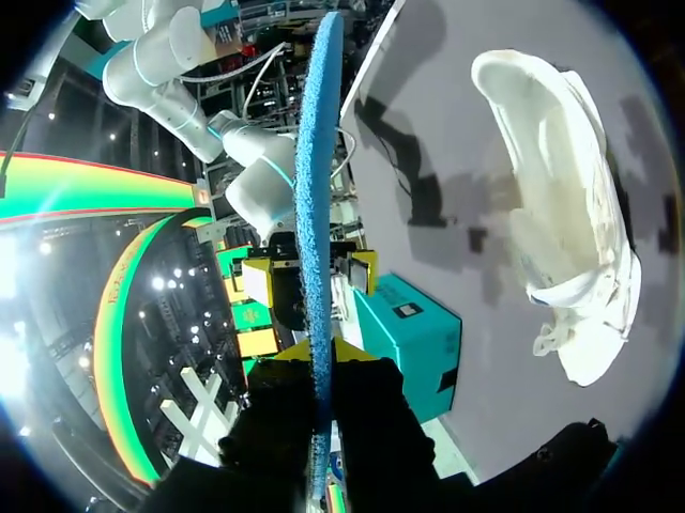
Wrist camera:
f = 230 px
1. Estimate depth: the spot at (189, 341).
512 centimeters.
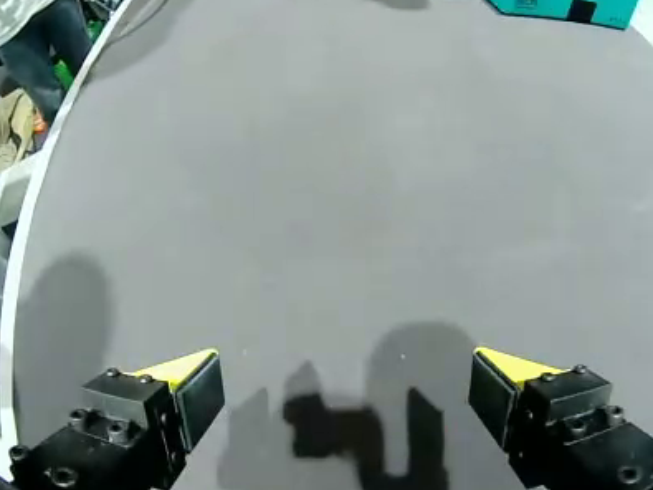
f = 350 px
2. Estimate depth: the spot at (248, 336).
22 centimeters.
